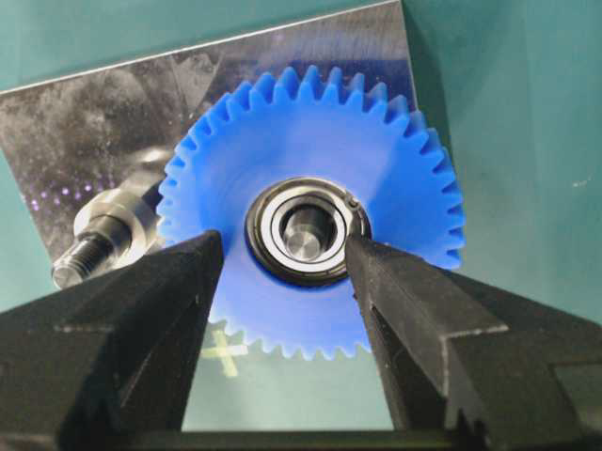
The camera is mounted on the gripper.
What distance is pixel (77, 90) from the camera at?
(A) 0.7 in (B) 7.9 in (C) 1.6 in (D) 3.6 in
B
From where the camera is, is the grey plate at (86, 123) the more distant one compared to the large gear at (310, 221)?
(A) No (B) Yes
B
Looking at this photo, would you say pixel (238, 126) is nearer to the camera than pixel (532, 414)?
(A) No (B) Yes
A
